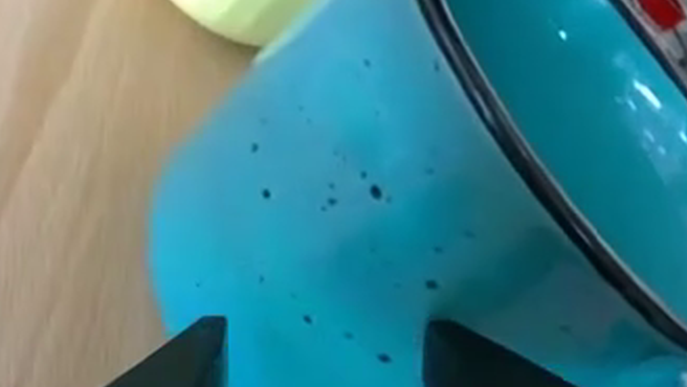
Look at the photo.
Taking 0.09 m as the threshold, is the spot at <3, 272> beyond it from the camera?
yes
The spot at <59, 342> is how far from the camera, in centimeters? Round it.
roughly 13 cm
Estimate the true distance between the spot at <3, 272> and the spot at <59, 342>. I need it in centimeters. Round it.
roughly 2 cm
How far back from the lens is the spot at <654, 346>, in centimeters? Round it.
roughly 10 cm
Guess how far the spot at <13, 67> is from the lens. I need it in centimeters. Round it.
roughly 16 cm
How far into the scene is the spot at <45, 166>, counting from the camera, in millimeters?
roughly 152 mm
